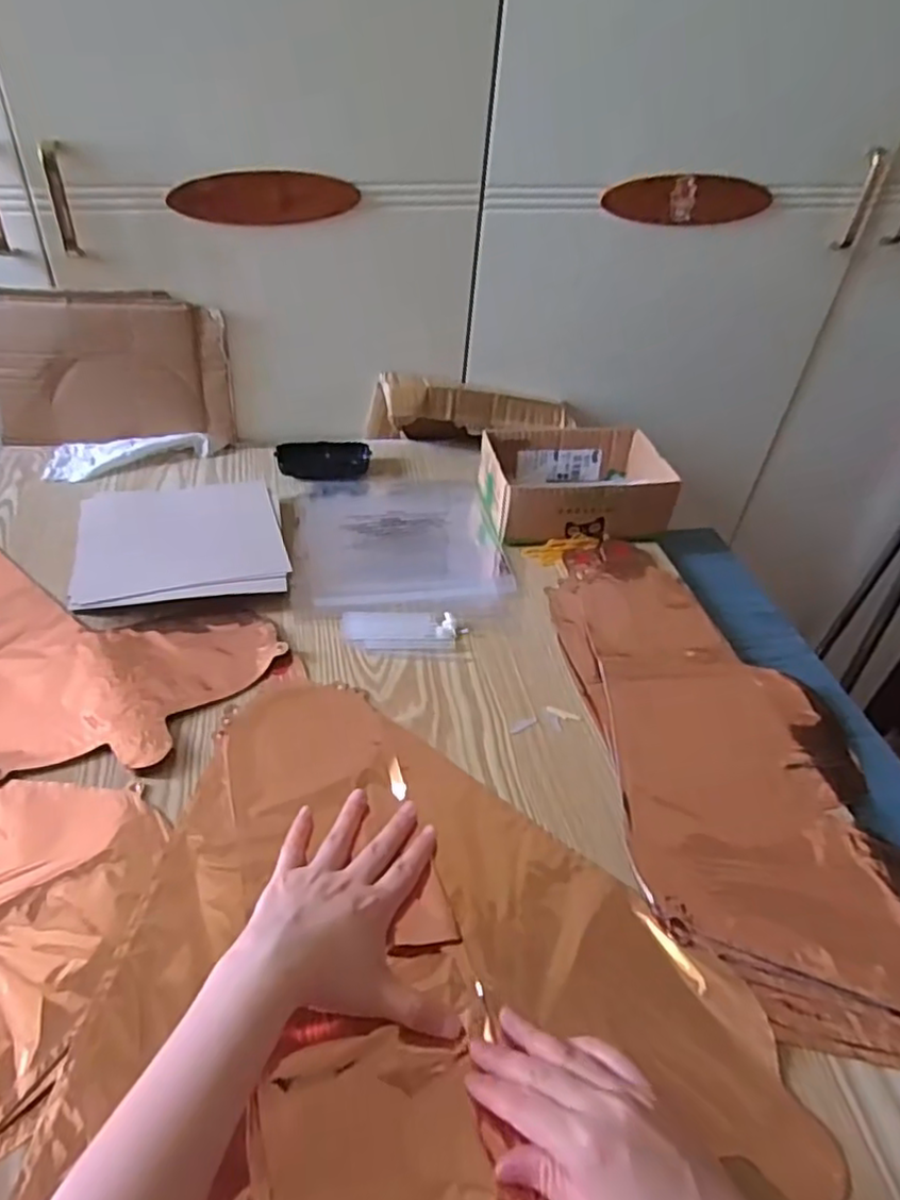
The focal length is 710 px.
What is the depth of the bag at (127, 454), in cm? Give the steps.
Opposite edges: (45, 466), (212, 450)
Real size ≈ 19.8 cm
Size in pixels = sqrt((212 - 45)^2 + (466 - 450)^2) = 168 px
Distance = focal length * real size / size in pixels = 710 * 19.8 / 168 = 83.7 cm
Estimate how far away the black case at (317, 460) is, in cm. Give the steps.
Opposite edges: (275, 459), (370, 459)
Real size ≈ 11.5 cm
Size in pixels = 370 - 275 = 95 px
Distance = focal length * real size / size in pixels = 710 * 11.5 / 95 = 85.9 cm
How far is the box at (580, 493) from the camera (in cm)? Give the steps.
Opposite edges: (479, 488), (681, 481)
Real size ≈ 21.9 cm
Size in pixels = sqrt((681 - 479)^2 + (488 - 481)^2) = 202 px
Distance = focal length * real size / size in pixels = 710 * 21.9 / 202 = 77.0 cm
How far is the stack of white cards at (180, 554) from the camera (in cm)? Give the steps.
Opposite edges: (73, 554), (282, 534)
Real size ≈ 20.7 cm
Size in pixels = sqrt((282 - 73)^2 + (554 - 534)^2) = 210 px
Distance = focal length * real size / size in pixels = 710 * 20.7 / 210 = 70.0 cm
